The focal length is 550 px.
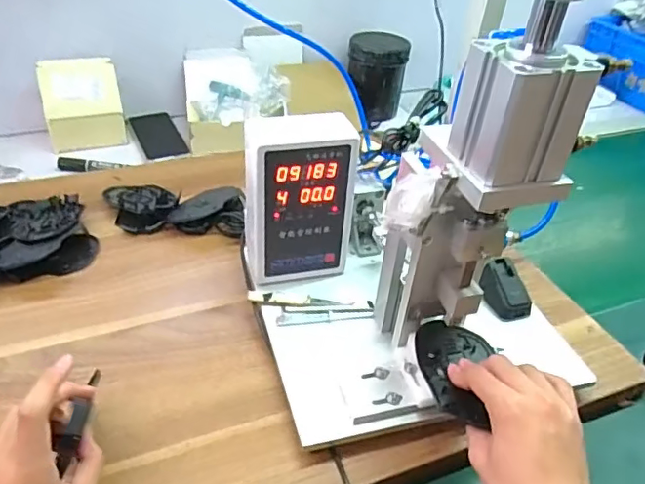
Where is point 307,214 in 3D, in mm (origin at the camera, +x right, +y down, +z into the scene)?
(-16, -30, 584)

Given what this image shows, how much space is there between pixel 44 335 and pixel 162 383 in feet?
0.493

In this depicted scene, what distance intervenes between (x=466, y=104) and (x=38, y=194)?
0.647 metres

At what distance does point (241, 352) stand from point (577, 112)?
386mm

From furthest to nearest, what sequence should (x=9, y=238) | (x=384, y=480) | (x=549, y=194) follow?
(x=9, y=238) → (x=384, y=480) → (x=549, y=194)

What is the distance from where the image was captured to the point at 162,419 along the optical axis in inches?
19.83

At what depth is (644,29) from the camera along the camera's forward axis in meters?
1.187

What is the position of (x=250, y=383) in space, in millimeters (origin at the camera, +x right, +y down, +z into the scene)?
(-72, 141, 543)

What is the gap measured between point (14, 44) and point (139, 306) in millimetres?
636

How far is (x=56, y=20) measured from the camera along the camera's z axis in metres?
0.951

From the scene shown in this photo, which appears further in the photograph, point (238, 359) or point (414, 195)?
point (238, 359)

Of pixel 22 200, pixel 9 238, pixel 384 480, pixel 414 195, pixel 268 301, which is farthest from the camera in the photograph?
pixel 22 200

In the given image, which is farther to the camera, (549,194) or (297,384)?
(297,384)

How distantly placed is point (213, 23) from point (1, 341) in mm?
680

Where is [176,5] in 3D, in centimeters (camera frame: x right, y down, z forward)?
(-26.4, -42.7, 97.4)

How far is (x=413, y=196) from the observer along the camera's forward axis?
16.66 inches

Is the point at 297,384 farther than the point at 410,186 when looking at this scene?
Yes

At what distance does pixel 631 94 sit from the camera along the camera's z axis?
1219 mm

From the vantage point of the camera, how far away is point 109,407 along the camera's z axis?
49.9 cm

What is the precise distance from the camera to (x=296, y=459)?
0.484m

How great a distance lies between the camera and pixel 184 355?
56.3 centimetres

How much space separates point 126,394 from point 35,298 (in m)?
0.186

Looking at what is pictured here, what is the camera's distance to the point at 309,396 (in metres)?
0.499
